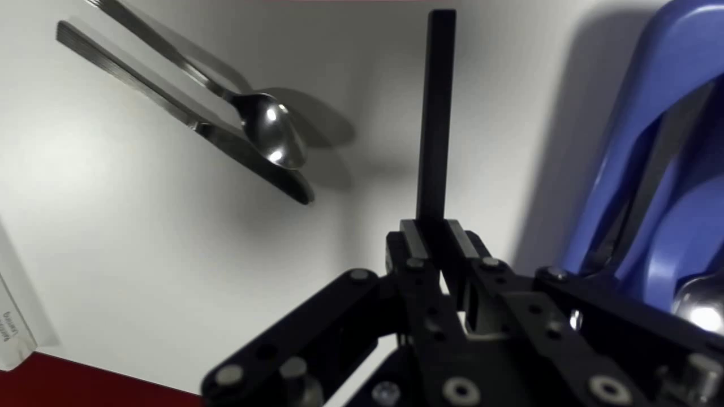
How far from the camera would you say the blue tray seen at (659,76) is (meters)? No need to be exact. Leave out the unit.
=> 0.17
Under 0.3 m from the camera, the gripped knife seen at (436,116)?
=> Yep.
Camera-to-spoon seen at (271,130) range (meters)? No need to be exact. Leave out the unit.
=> 0.26
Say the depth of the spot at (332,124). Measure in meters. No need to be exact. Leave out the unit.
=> 0.26
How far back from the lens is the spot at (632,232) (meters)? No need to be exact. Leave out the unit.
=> 0.24
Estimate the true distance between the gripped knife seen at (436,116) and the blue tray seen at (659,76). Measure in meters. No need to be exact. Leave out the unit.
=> 0.10
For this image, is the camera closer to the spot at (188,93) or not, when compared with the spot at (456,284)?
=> Nope.
